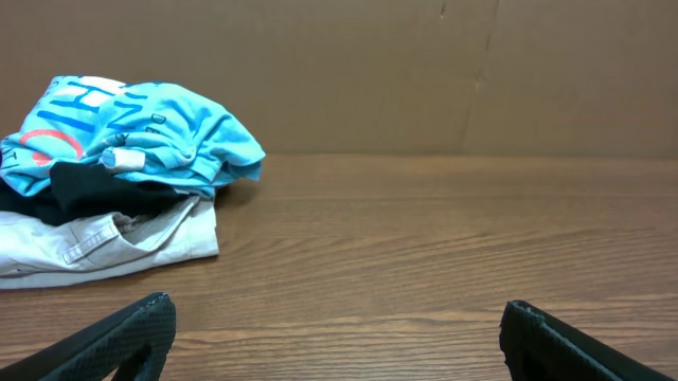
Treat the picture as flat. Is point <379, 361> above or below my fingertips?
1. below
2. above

1. below

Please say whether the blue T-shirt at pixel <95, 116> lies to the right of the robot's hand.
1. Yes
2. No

2. No

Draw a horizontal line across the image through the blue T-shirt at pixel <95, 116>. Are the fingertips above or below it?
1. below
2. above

1. below

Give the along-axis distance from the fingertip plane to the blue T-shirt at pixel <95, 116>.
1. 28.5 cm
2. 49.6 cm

1. 28.5 cm

